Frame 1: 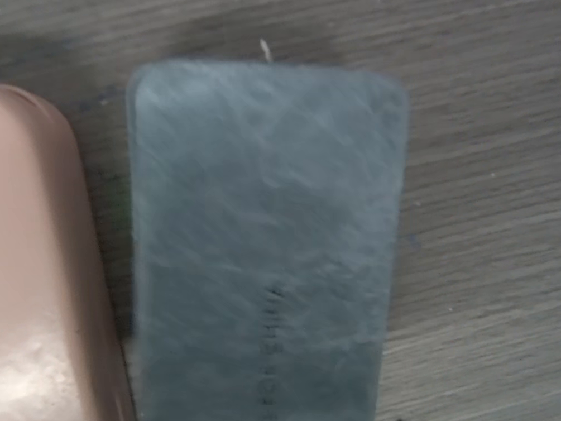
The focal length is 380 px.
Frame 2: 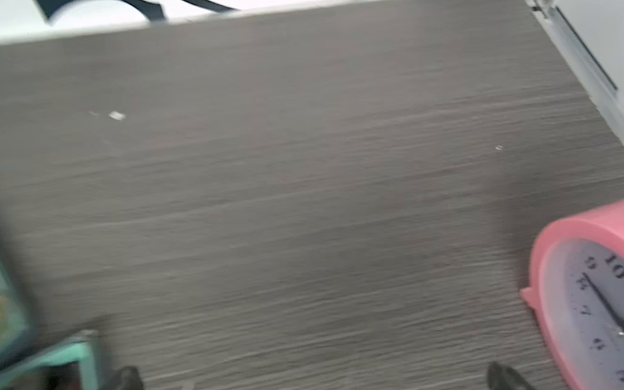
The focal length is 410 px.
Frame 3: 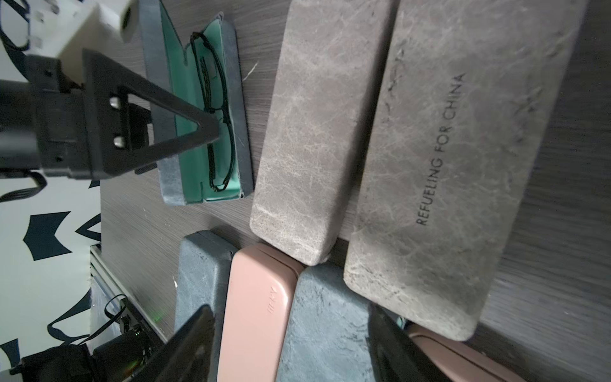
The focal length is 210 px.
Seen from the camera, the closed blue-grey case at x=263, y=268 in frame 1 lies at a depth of 9 cm.
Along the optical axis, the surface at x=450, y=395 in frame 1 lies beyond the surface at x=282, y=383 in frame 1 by 5 cm.
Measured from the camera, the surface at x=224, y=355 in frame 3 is 21 cm away.
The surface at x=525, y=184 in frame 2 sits 29 cm from the camera.
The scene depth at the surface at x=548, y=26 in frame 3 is 8 cm.
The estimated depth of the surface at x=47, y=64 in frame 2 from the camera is 40 cm.
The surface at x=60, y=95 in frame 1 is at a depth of 11 cm.
